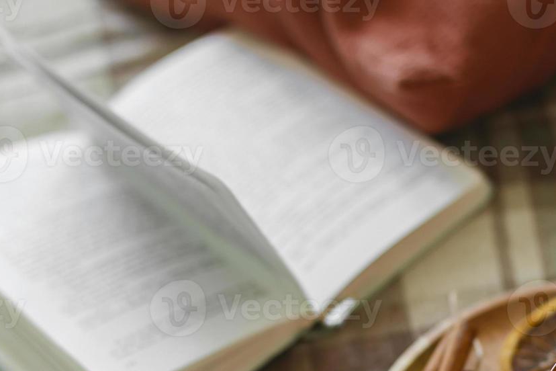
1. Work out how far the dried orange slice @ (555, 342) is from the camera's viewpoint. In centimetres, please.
63.1
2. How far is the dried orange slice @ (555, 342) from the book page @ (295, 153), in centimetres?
17.5
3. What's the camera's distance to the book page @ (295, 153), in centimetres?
71.9
